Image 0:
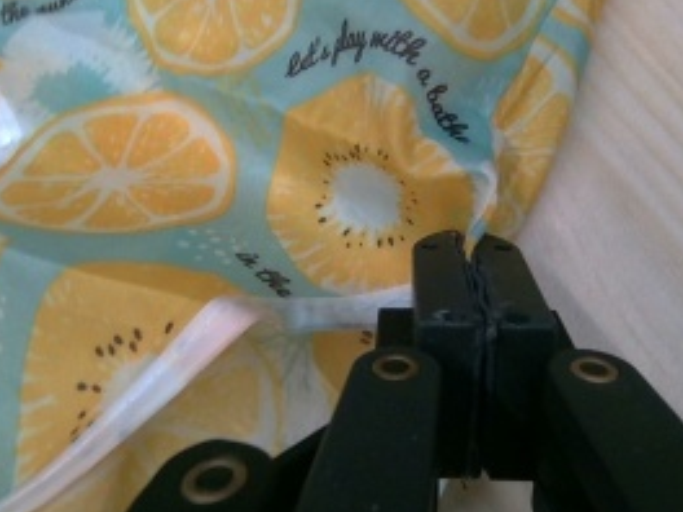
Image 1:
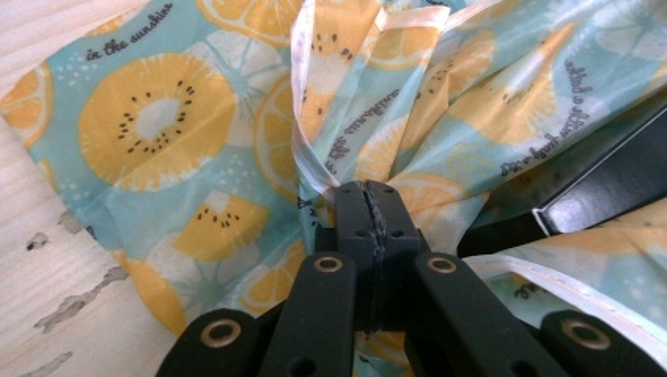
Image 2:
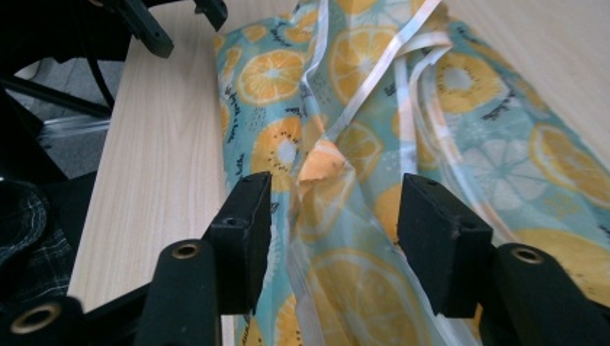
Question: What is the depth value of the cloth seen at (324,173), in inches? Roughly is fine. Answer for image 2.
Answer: 6

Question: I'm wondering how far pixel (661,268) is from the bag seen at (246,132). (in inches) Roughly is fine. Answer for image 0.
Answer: 4

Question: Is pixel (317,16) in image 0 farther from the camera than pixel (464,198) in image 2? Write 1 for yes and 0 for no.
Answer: 0

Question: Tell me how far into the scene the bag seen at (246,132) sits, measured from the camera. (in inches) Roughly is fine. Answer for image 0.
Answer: 5

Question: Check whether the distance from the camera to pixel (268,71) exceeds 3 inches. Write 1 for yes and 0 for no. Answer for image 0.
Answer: 1

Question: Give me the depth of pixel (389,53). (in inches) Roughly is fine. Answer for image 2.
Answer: 7

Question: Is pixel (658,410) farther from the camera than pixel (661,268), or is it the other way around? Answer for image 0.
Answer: pixel (661,268)

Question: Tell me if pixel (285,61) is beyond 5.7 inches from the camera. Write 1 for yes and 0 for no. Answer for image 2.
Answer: 1

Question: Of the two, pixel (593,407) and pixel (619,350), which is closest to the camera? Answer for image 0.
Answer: pixel (593,407)

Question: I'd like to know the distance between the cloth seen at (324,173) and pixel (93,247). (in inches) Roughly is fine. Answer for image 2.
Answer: 7

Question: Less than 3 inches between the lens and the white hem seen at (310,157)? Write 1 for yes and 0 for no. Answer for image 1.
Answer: 0

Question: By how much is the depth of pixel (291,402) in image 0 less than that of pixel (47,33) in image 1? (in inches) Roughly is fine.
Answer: 1

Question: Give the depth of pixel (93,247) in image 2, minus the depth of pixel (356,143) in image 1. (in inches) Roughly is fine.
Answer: 4

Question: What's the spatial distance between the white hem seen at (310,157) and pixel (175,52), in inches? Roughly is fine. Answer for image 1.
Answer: 3

